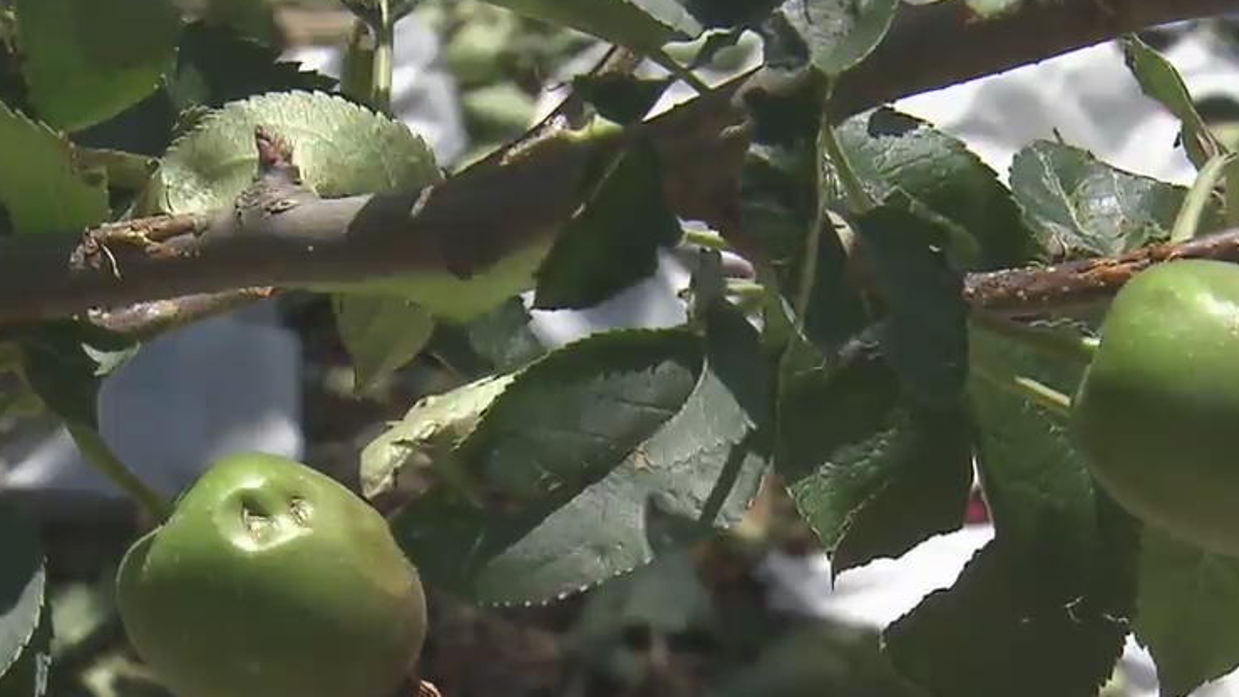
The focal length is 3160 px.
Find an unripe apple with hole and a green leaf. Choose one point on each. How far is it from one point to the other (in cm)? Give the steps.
Unripe apple with hole: pixel (273, 602), depth ≈ 41.7 cm
Green leaf: pixel (1023, 573), depth ≈ 43.5 cm
Gap in the image plane ≈ 10.1 cm
Depth gap = 43.5 - 41.7 = 1.8 cm
Distance = sqrt(gap in the image plane^2 + depth gap^2) = sqrt(10.1^2 + 1.8^2) = 10.3 cm
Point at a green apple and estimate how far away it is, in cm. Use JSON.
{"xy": [1234, 411], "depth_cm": 37.3}
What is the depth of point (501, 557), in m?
0.416
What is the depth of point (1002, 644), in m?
0.437
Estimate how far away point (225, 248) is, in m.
0.426
